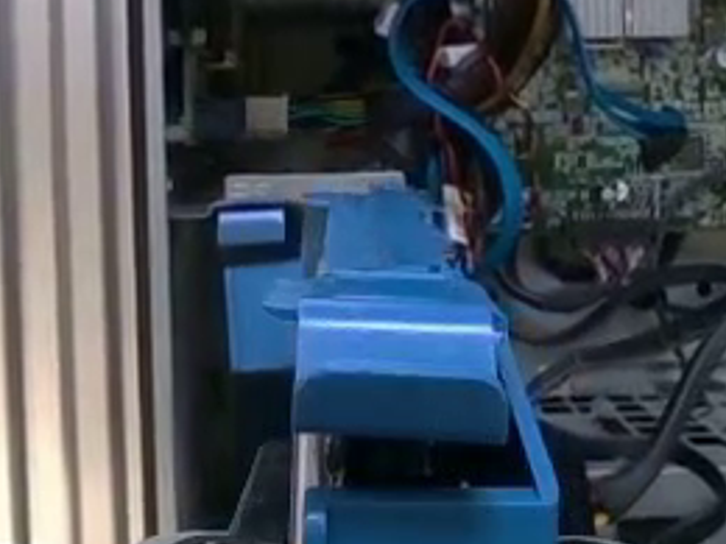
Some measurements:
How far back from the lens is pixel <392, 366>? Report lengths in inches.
About 4.4 in from the camera.
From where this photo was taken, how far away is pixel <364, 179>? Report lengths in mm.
Somewhere near 279 mm.
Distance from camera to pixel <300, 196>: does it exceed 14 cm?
Yes.
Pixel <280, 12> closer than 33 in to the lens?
Yes.
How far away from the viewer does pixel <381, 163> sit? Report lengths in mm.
Around 357 mm.
